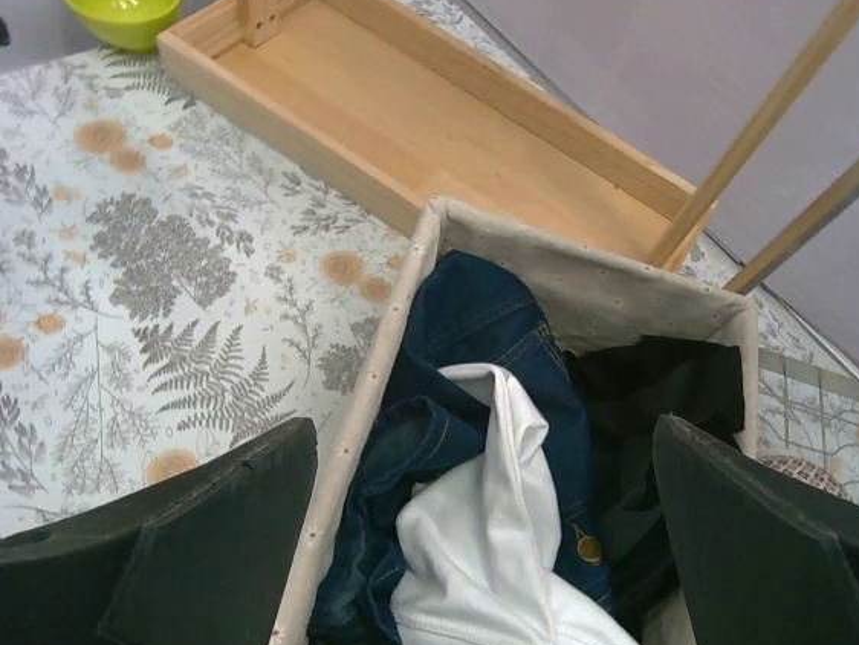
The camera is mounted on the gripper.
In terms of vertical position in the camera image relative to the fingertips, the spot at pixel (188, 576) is further down.
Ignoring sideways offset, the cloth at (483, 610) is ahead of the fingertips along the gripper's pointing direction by 34 mm.
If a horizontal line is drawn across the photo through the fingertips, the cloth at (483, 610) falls below it.
